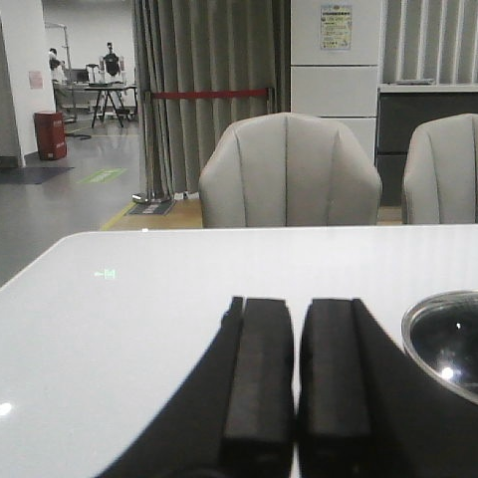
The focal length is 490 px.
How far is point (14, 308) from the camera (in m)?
0.585
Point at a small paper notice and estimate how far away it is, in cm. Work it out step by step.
Position in the image: (335, 28)
Edges: (320, 27), (352, 27)
Size in pixels = 352 - 320 = 32 px
Actual size ≈ 19.6 cm
Depth = focal length * actual size / size in pixels = 490 * 19.6 / 32 = 300.1 cm
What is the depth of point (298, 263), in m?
0.733
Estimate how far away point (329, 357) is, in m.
0.094
